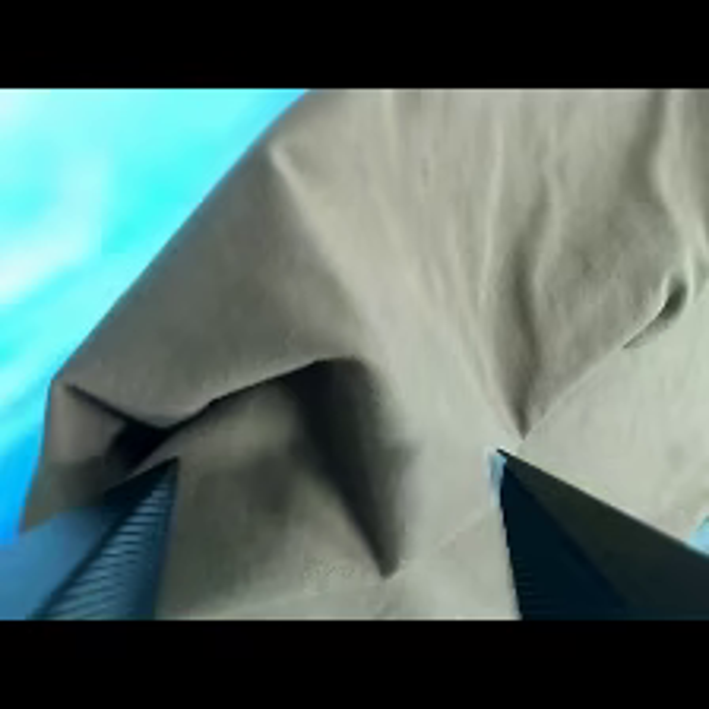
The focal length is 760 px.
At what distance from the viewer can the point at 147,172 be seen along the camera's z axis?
19.4cm

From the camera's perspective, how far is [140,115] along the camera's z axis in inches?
7.44

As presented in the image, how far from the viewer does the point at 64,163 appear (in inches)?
7.14

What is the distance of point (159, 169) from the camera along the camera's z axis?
0.196 m

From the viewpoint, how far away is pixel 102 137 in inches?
7.28
